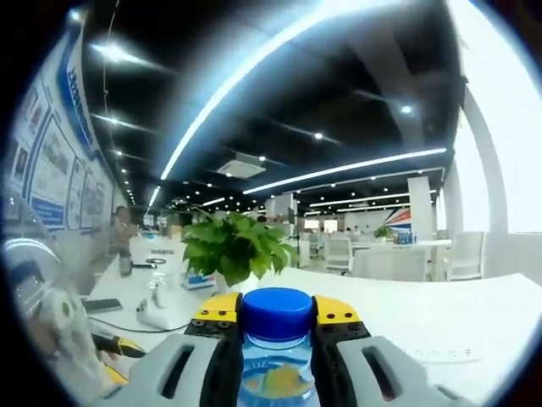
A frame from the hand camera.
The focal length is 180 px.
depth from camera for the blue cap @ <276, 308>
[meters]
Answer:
0.08
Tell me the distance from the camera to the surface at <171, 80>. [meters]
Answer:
1.66
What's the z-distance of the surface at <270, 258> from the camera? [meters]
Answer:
0.49
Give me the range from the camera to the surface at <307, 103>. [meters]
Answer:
2.36
